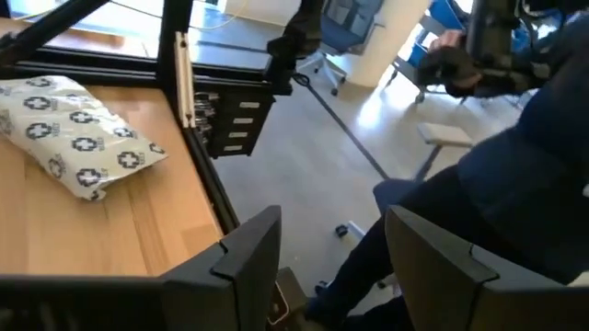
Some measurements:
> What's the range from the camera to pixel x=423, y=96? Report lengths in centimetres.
Around 383.8 cm
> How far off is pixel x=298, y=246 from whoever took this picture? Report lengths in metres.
Around 1.489 m
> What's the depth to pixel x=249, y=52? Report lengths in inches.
Around 112.8 in
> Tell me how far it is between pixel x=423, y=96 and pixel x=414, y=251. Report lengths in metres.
Around 4.197 m
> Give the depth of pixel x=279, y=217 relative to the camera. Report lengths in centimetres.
Around 10.1 cm
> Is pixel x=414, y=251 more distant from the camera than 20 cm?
No
